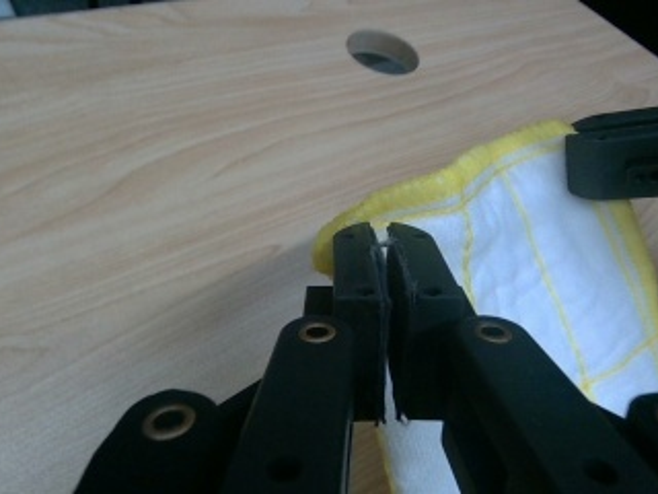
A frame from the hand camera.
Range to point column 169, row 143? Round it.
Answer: 0.21 m.
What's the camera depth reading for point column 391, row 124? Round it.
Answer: 0.25 m.
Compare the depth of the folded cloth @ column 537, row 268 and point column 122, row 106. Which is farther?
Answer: Point column 122, row 106.
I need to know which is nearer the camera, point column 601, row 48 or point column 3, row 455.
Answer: Point column 3, row 455.
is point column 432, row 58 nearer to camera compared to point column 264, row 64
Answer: Nope.
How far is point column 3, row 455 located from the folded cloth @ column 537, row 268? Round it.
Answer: 0.18 m.
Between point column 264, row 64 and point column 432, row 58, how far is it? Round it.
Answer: 0.12 m.
